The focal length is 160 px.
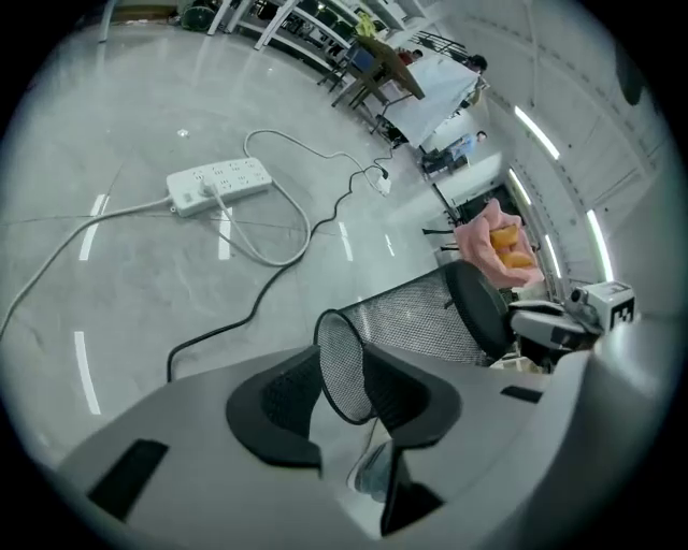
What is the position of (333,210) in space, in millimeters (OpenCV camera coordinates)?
(-27, -196, 518)

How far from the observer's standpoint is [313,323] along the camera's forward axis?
344mm

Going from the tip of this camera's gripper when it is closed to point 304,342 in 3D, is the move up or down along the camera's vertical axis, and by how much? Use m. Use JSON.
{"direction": "down", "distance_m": 0.098}

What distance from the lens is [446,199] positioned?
489.0cm

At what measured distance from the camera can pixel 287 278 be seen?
13.29 inches

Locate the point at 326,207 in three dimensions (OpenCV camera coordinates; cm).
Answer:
(-5.0, -19.6, 49.8)

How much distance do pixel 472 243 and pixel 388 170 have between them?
85.2 cm

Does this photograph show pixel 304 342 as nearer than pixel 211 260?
No

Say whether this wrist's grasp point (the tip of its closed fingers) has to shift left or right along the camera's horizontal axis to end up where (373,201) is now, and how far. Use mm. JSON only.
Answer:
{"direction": "right", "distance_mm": 146}

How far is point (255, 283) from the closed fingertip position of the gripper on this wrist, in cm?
25.0

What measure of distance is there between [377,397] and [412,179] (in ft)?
7.542

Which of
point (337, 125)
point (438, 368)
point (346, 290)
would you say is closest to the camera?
point (438, 368)

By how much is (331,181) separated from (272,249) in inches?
15.36

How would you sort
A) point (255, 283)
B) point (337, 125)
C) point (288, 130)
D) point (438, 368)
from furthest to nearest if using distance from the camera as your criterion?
point (337, 125) > point (288, 130) > point (255, 283) > point (438, 368)

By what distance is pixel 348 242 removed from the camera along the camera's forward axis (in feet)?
1.691

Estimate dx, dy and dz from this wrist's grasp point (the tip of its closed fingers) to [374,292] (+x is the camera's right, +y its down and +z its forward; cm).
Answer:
(9.9, 2.4, 41.3)

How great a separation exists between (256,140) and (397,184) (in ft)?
3.635

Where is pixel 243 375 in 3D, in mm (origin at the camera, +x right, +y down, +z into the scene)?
(-45, 49, 61)

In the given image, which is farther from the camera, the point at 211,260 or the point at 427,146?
the point at 427,146

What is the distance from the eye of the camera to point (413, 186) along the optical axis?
1.691 metres

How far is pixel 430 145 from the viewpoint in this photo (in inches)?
158.09

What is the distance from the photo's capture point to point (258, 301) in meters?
0.281

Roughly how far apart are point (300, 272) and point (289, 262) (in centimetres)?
3.3

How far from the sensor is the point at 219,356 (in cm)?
20.8

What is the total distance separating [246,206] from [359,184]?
564 mm

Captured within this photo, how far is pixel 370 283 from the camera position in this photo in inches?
20.60

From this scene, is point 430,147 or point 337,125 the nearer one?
point 337,125
